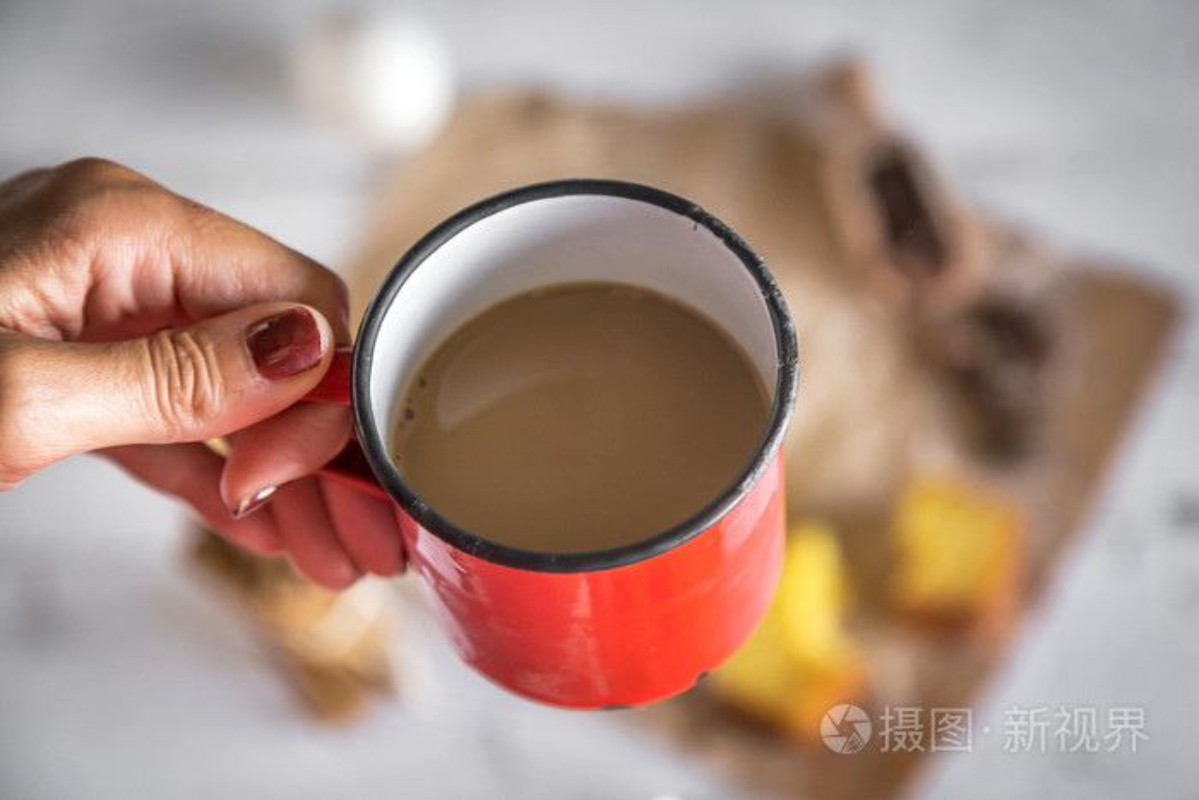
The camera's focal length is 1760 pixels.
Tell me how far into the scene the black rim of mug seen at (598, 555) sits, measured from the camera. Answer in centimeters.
Approximately 30.5 centimeters.
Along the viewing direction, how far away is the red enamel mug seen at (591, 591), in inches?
Around 12.3 inches.
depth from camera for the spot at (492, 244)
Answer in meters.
Looks like 0.354 meters.
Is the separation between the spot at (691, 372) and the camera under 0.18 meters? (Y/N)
N
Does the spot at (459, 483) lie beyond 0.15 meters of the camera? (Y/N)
Y
